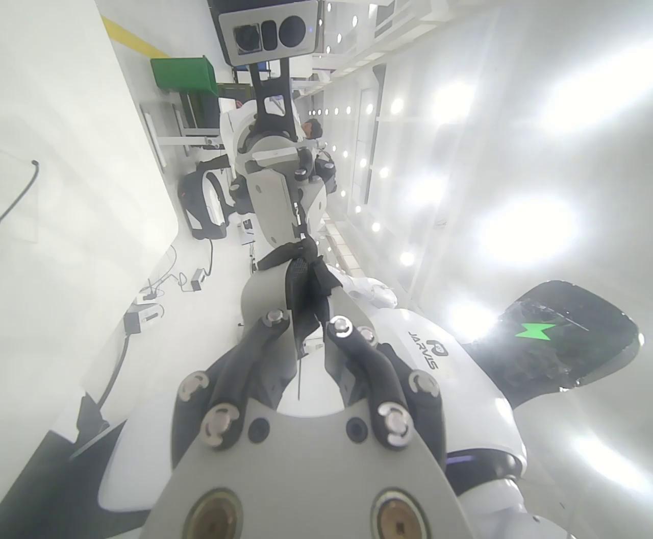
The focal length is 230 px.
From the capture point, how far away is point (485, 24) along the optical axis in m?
3.45

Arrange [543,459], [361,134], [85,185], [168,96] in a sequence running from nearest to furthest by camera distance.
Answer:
[85,185] → [168,96] → [543,459] → [361,134]

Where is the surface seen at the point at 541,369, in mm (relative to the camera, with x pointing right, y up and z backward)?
(397, -177, -398)

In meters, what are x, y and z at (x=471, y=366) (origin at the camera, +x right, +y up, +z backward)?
(0.262, -0.164, -0.379)

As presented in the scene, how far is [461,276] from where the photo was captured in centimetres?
422.7

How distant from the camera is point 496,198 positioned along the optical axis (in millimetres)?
3549

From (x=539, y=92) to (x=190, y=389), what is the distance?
4.72 m

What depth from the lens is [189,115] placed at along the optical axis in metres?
2.52

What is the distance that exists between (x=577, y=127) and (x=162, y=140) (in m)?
4.48

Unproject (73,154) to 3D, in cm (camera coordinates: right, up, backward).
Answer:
(-38.8, 18.2, -36.7)

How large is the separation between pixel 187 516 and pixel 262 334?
0.162ft

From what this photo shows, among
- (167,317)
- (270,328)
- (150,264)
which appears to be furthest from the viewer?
(167,317)

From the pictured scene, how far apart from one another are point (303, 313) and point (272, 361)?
0.04m

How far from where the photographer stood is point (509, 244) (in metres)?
3.46

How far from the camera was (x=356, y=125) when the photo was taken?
6573 mm

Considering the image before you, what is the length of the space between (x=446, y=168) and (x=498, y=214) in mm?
1329

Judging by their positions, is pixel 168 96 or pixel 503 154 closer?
pixel 168 96

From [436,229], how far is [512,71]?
2.46 meters

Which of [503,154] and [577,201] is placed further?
[503,154]

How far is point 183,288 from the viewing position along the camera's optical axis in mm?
2194

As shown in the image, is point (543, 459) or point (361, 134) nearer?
point (543, 459)

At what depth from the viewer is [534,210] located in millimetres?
3125

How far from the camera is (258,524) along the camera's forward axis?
4.6cm
